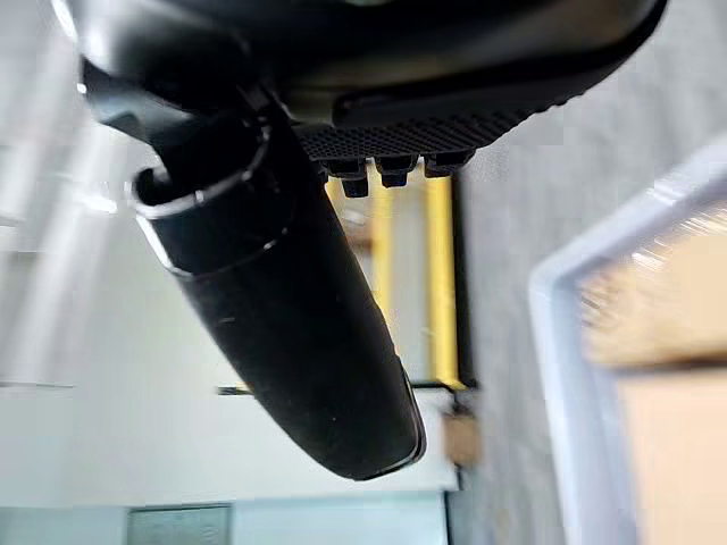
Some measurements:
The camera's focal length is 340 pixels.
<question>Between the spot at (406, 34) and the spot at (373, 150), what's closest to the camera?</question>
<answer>the spot at (406, 34)</answer>
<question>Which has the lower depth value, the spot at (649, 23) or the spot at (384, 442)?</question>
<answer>the spot at (649, 23)</answer>
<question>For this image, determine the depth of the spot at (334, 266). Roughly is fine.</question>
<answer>about 6 centimetres</answer>
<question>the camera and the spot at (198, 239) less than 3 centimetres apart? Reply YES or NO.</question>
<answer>NO</answer>
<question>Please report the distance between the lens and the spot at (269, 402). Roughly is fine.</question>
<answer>about 7 centimetres</answer>
